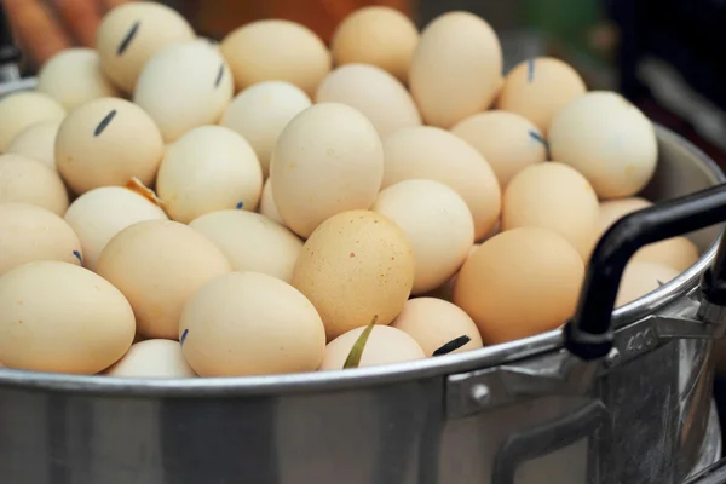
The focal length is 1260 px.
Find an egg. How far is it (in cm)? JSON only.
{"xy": [251, 328], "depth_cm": 47.2}
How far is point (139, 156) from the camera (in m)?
0.606
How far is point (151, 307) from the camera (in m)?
0.514
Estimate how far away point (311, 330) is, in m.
0.481
